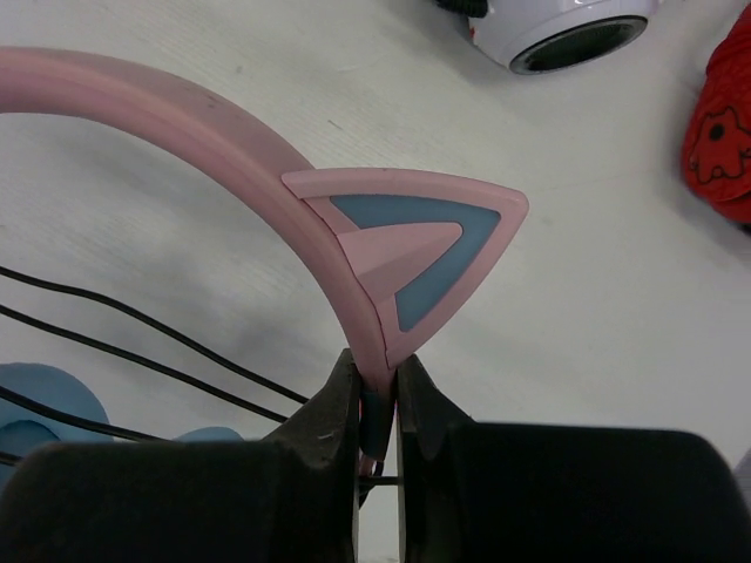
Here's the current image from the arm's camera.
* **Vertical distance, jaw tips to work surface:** 5.9 inches
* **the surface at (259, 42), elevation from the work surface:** 0.0 inches
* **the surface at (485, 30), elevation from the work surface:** 2.0 inches
